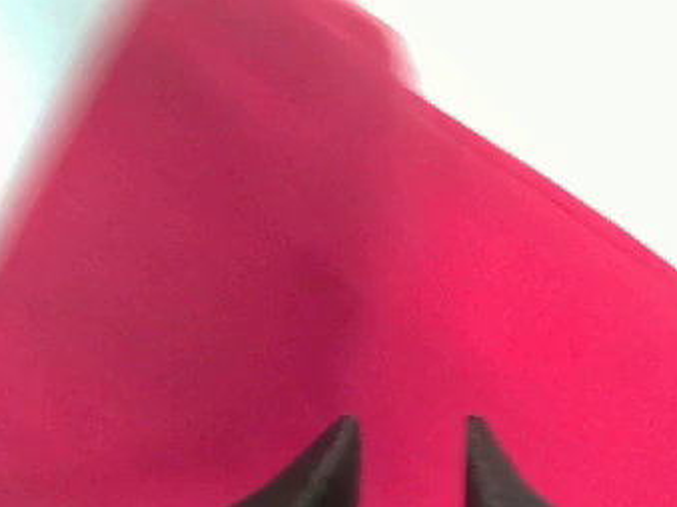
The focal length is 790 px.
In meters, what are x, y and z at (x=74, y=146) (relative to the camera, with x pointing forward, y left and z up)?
(0.191, 0.059, 0.024)

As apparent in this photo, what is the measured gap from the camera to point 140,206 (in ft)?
0.649

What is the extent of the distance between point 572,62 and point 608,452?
0.136 m

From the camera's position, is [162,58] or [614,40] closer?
[162,58]

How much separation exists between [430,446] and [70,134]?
0.133m

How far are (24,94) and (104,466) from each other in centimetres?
9.3

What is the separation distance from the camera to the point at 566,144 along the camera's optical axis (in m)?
0.233

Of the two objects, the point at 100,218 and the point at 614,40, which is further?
the point at 614,40

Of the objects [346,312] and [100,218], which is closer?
[100,218]

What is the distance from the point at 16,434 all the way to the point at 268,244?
7.8cm

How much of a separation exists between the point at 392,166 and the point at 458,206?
0.93 inches

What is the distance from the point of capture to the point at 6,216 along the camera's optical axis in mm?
190

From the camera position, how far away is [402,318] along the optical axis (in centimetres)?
22.6

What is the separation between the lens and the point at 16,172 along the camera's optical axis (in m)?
0.189

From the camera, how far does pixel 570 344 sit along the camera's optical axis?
24.8cm

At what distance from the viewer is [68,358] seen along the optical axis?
20.1cm

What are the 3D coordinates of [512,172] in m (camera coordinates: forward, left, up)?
(0.229, -0.051, 0.023)

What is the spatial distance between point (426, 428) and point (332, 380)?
3.6cm

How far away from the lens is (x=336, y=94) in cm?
20.7

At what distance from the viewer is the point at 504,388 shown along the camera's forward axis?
0.802ft

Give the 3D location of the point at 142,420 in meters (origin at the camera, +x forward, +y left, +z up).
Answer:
(0.209, 0.051, -0.044)
